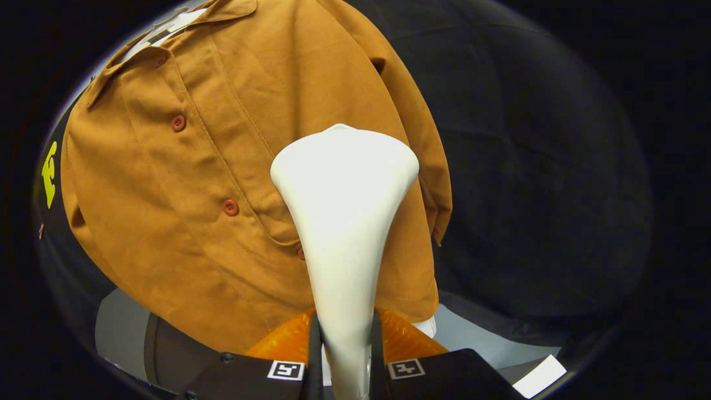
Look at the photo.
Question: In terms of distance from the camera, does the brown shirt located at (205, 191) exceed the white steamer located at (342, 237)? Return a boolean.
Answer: True

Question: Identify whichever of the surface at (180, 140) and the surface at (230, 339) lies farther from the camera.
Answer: The surface at (230, 339)

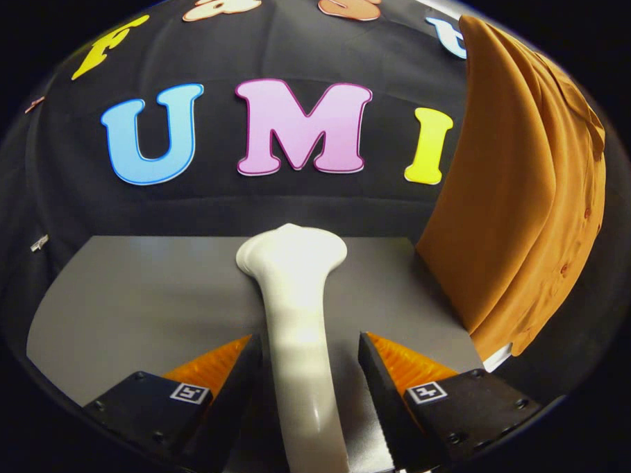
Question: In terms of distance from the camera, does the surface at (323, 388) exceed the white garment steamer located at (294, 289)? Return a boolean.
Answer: False

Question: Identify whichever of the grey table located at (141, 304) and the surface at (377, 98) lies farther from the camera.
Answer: The surface at (377, 98)

